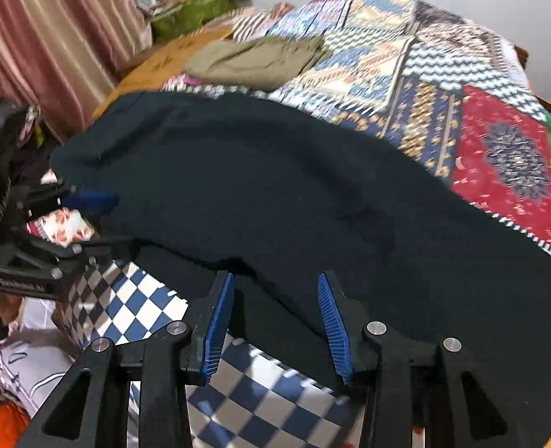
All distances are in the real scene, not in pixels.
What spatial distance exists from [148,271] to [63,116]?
170.6cm

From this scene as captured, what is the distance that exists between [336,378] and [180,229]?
0.14 metres

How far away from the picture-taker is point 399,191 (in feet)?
0.56

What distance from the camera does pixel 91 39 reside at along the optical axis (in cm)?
103.3

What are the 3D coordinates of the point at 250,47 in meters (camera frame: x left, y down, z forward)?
(0.051, -0.361, 0.443)

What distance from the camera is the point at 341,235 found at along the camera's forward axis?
157 millimetres

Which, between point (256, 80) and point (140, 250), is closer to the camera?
point (140, 250)

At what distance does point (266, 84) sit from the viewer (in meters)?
0.37

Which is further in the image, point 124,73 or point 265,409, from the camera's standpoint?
point 124,73

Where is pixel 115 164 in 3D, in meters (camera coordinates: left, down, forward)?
(0.193, -0.070, 0.264)

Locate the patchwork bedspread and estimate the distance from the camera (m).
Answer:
(428, 114), 0.249 m

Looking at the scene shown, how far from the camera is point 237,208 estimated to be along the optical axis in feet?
0.59

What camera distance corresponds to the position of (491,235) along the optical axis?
155 mm

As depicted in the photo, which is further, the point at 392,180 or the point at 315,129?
the point at 315,129

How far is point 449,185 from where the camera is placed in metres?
0.22

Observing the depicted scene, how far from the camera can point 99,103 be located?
125.4cm

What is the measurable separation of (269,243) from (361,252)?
5.5 cm

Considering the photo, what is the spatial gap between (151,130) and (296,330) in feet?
0.95
